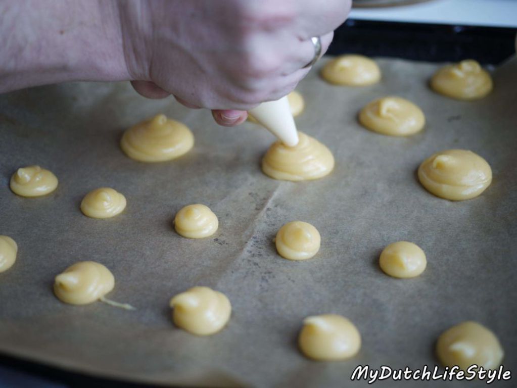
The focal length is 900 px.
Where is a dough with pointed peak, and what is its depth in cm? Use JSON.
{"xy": [455, 175], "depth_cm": 45.5}
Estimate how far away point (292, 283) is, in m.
0.414
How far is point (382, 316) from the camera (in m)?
0.398
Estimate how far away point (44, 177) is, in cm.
46.4
